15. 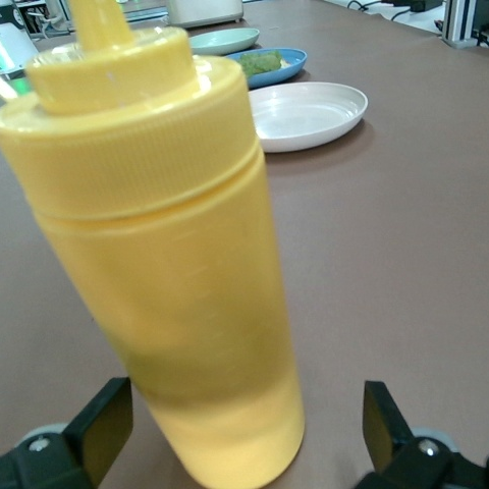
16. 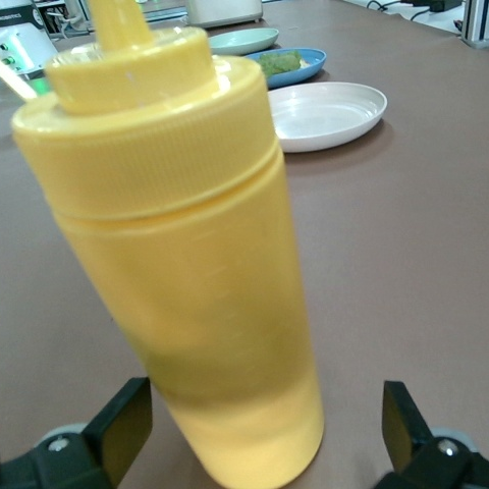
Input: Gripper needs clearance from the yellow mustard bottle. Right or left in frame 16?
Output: right
